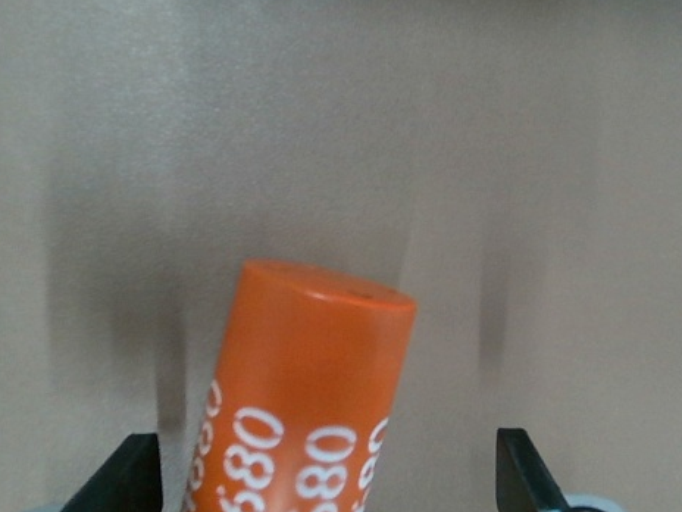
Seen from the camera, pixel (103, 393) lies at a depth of 16.1 cm.
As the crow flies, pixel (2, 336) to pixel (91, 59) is 7.7 cm.
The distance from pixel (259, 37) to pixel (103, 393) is 10.7 cm.
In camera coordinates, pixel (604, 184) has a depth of 17.6 cm.
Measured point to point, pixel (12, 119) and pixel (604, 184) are 17.2 cm apart.
